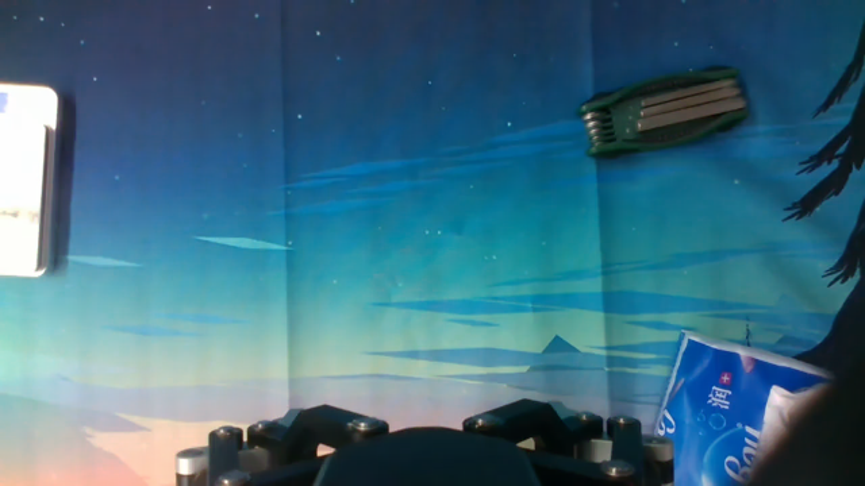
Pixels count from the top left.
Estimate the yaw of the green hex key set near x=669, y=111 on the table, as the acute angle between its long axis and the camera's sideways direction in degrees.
approximately 12 degrees

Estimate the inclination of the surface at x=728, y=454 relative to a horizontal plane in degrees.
approximately 10 degrees

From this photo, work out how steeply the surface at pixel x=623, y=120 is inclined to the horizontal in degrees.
approximately 7 degrees

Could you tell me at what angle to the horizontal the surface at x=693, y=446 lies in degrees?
approximately 31 degrees

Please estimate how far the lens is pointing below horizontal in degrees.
approximately 90 degrees

